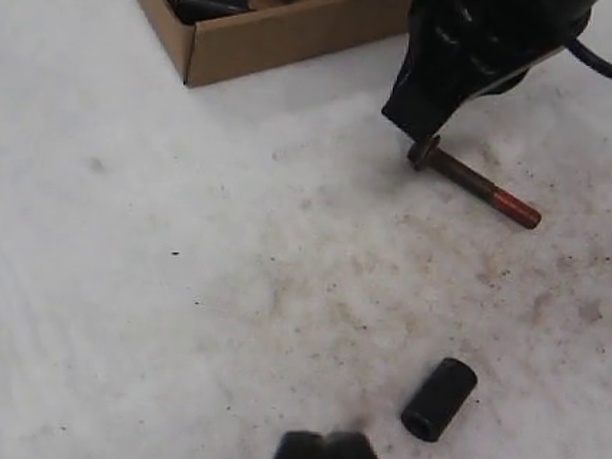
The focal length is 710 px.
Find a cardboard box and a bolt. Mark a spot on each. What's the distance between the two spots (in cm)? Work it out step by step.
Cardboard box: pixel (318, 23), depth ~ 35.0 cm
Bolt: pixel (424, 155), depth ~ 35.1 cm
Gap in the image plane ~ 8.3 cm
Depth gap = 35.1 - 35.0 = 0.1 cm
Distance = sqrt(gap in the image plane**2 + depth gap**2) = sqrt(8.3**2 + 0.1**2) = 8.3 cm
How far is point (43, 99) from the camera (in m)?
0.326
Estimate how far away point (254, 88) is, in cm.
35.8
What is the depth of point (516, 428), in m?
0.312
